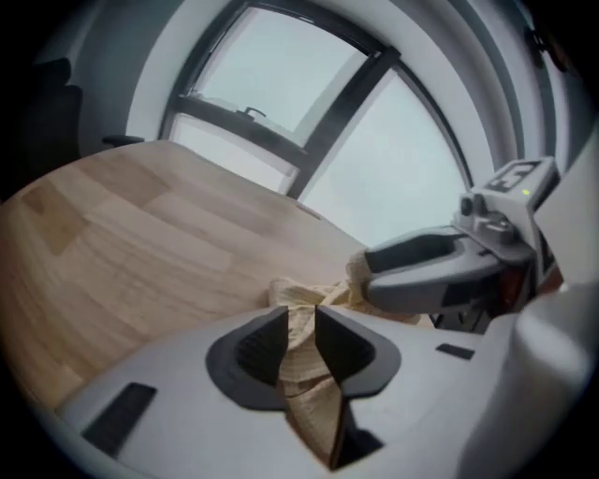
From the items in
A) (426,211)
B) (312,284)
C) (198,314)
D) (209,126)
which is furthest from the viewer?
(426,211)

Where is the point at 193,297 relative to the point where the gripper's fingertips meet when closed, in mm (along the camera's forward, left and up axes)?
(31, 138, -20)

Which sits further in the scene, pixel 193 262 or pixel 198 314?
pixel 193 262

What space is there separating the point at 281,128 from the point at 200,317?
91.9cm

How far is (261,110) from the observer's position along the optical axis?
62.8cm

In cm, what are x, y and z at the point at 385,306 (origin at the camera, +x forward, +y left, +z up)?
(9.2, -6.5, -5.2)

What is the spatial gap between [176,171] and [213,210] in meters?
0.192

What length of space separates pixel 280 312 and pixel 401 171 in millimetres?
1172

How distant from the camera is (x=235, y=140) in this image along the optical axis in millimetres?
682

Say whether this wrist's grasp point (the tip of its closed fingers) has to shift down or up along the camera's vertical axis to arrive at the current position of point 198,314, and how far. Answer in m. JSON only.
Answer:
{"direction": "down", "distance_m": 0.036}

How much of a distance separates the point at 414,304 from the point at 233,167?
3.234 ft

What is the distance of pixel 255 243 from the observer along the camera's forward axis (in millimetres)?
274

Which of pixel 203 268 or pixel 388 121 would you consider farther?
pixel 388 121

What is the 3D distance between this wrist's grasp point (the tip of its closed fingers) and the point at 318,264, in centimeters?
23.5

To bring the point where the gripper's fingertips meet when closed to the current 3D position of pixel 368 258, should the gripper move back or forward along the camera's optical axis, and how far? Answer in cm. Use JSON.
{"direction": "forward", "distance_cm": 2.9}

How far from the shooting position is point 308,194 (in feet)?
3.065

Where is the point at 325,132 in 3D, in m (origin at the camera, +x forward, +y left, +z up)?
(0.636, -0.133, 0.561)

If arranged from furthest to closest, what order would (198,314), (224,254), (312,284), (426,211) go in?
(426,211)
(312,284)
(224,254)
(198,314)

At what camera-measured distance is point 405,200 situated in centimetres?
95.0

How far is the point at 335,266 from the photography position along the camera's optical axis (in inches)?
14.98

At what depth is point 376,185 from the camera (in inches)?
35.17

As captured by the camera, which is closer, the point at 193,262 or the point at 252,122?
the point at 193,262

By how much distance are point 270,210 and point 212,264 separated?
257mm

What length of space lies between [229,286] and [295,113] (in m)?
0.907

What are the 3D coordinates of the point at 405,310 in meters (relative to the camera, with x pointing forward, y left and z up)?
(0.084, -0.079, -0.054)

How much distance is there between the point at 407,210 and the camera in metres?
1.002

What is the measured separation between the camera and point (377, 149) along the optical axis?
2.480ft
